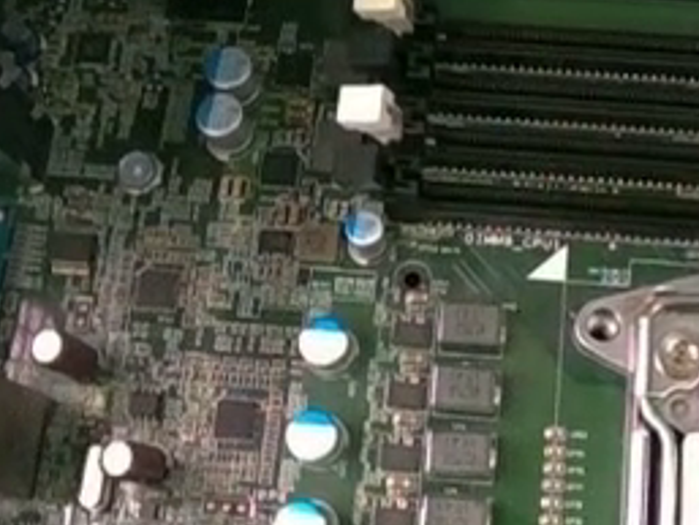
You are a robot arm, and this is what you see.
> Give me the range from the camera to point x=645, y=518. Use centimetres. Answer in JSON.
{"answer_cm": 16.4}
> Depth of point x=384, y=246 from the viewer in centimetres? Answer in JSON.
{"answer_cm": 18.6}
> Checking: how far is point x=469, y=267 from my camera right now in centimetres? Answer in JSON.
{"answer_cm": 18.4}
> Report the depth value at point x=42, y=439. Use centimetres. Answer in JSON.
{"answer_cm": 18.5}
> I want to know how far point x=414, y=213 is from the camera. Use centimetres. Answer in JSON.
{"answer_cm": 18.4}
> I want to know how far point x=335, y=248 is from the camera. Use centimetres. Answer in JSON.
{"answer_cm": 18.6}
> I want to know how far point x=134, y=319 is from the camera. Use centimetres. Answer in JSON.
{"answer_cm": 18.9}
